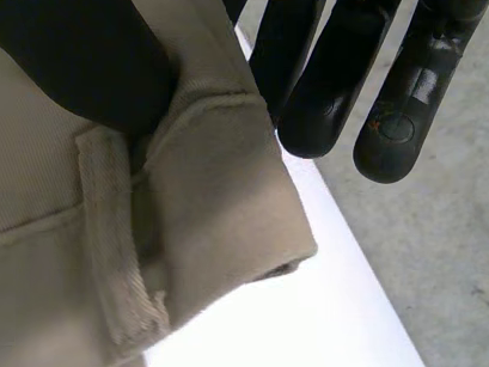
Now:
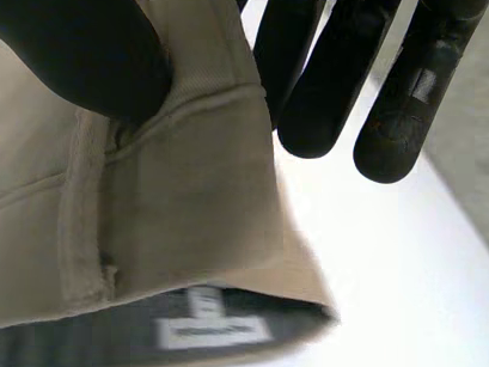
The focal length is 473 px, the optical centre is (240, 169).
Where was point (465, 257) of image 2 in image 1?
[337, 265]
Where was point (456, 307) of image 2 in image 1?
[319, 325]
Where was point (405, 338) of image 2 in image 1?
out of view
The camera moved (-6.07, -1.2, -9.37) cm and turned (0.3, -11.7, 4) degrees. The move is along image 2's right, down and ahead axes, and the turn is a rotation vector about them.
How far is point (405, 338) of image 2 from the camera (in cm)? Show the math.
In image 1: out of view, so can't triangulate
Depth ≈ 38.1 cm
